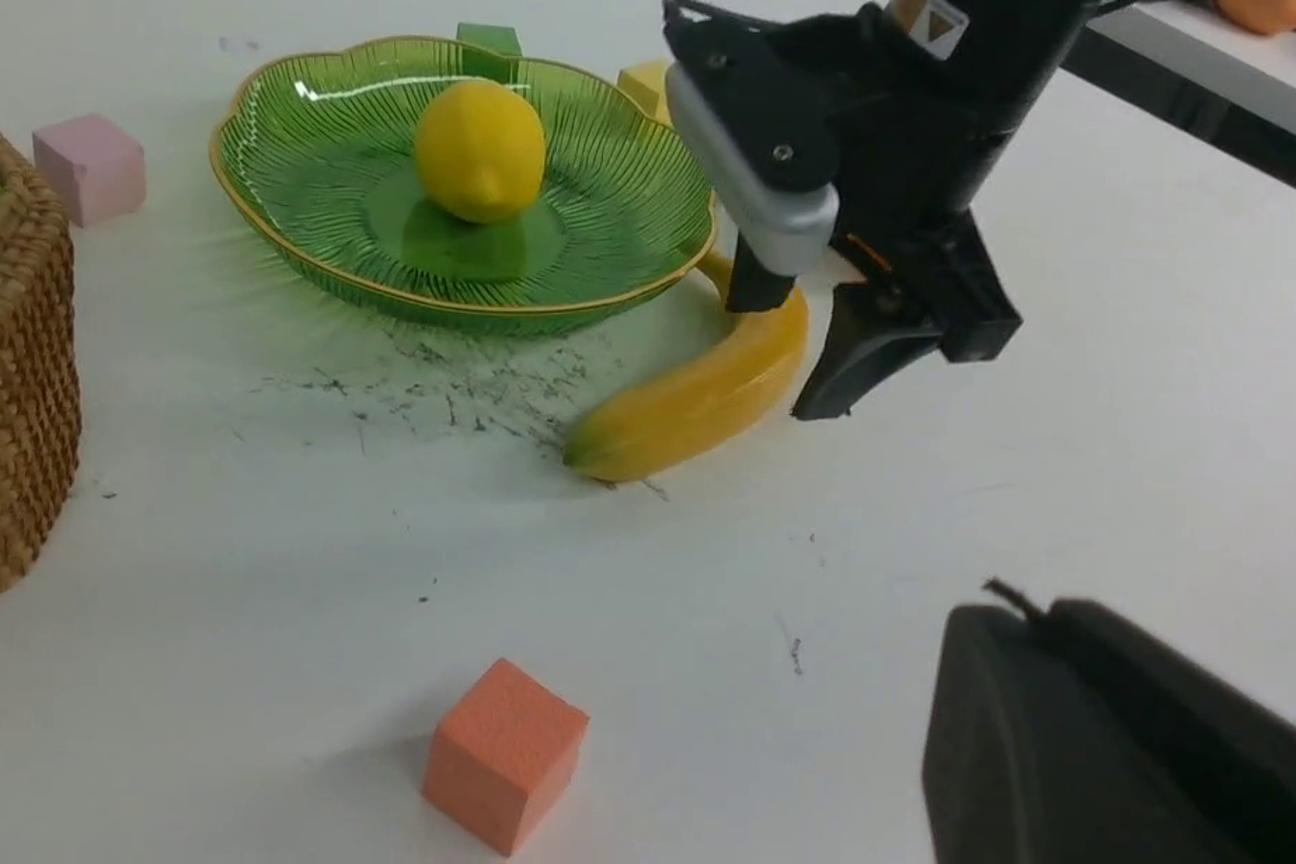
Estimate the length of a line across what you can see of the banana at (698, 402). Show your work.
Physical size ≈ 3.7 cm
Endpoints: (676, 368), (724, 441)
Apparent size = √((724 − 676)² + (441 − 368)²) = 87 px
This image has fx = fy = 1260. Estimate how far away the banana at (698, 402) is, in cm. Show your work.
Distance = focal length × physical size ÷ apparent size = 1260 × 3.7 ÷ 87 = 53.6 cm
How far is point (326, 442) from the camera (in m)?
0.53
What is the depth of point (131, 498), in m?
0.48
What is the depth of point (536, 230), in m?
0.64
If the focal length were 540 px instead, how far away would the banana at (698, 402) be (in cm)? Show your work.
Distance = focal length × physical size ÷ apparent size = 540 × 3.7 ÷ 87 = 23.0 cm
